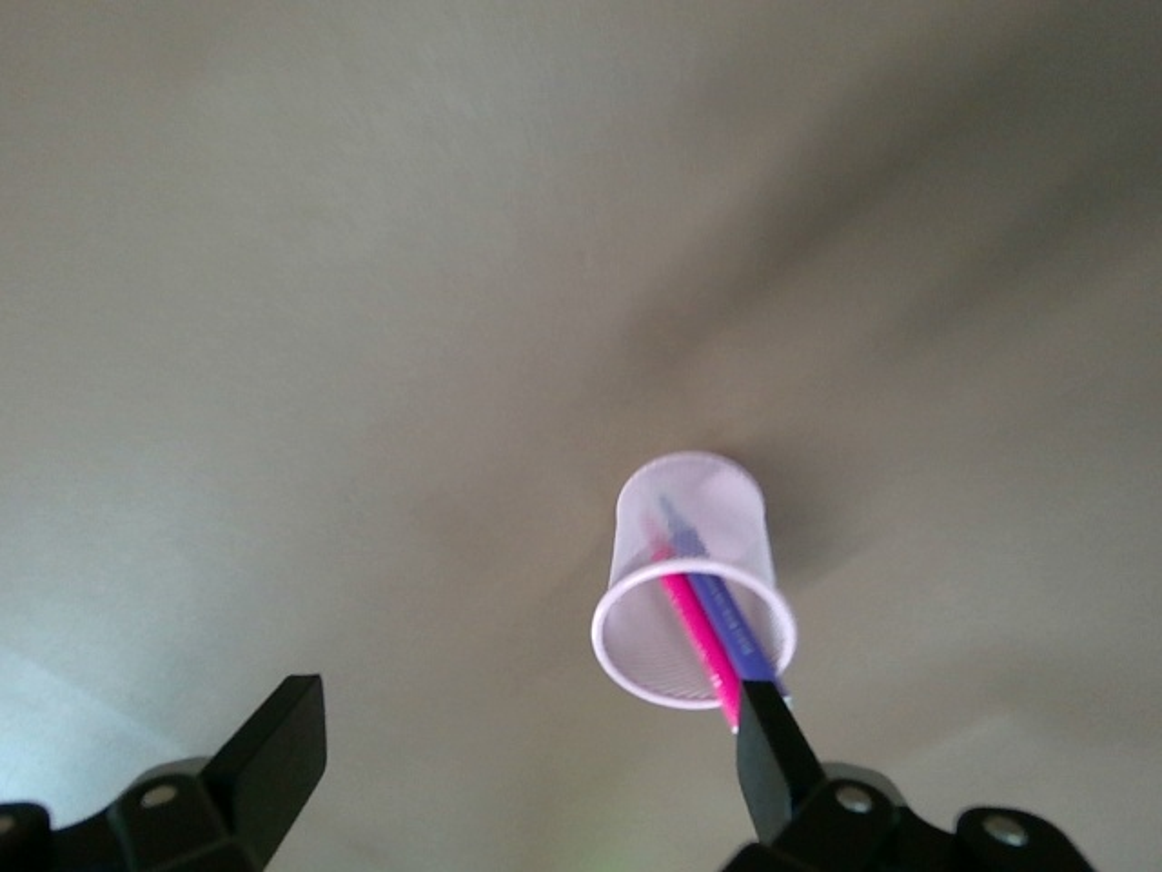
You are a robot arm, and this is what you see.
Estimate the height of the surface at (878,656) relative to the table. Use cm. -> 0.0 cm.
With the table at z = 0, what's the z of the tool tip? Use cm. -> 20.9 cm.
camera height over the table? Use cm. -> 31.9 cm.
